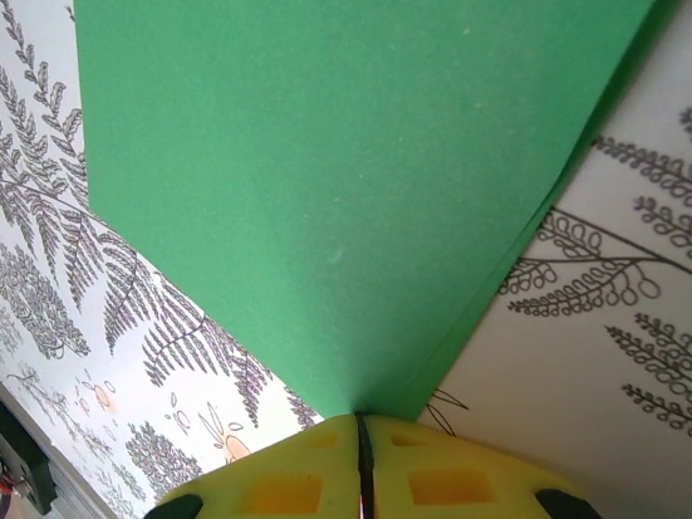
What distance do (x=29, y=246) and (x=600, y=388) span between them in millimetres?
178

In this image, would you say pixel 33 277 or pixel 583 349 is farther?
pixel 33 277

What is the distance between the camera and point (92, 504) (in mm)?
272

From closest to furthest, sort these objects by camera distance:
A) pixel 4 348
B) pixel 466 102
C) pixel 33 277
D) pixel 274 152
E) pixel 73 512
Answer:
pixel 466 102
pixel 274 152
pixel 33 277
pixel 4 348
pixel 73 512

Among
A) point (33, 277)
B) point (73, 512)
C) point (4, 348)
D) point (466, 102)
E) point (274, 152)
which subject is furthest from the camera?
point (73, 512)

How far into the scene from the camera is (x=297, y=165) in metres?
0.074

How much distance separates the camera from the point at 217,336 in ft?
0.373

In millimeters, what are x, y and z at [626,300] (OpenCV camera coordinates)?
(32, 5, 54)

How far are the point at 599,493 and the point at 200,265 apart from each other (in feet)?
0.266

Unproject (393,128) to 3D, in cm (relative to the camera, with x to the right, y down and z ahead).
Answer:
(0.6, -1.7, 6.2)

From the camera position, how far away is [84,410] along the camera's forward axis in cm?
20.7

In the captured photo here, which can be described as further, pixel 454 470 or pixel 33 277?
pixel 33 277

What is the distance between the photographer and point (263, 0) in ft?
0.217

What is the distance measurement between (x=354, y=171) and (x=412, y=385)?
0.036 m

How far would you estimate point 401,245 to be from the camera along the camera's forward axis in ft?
0.226

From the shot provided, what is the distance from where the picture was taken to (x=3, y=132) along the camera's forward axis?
0.469 feet

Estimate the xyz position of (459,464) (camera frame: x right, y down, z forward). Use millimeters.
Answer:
(16, 29, 70)

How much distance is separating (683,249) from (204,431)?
12.8cm

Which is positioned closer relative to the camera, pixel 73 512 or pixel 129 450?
pixel 129 450

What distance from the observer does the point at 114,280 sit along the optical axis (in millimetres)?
136

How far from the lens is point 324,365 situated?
0.091m

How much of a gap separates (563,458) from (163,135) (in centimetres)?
8.6

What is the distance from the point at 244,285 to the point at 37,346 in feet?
0.541
